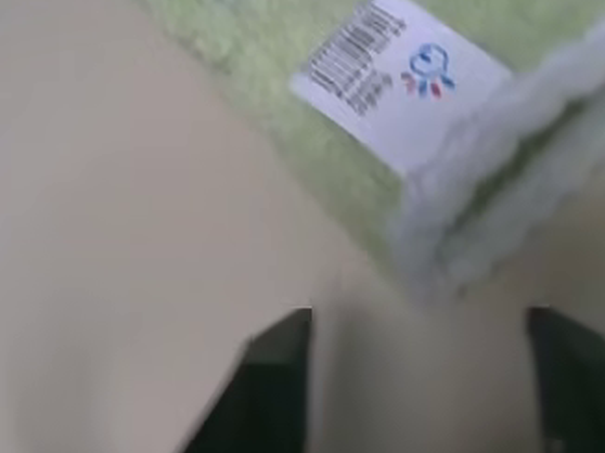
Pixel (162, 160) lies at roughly 20.7 centimeters from the camera.
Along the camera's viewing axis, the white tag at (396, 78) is 16.9 centimeters out.
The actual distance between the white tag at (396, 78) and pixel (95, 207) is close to 9.4 centimeters.
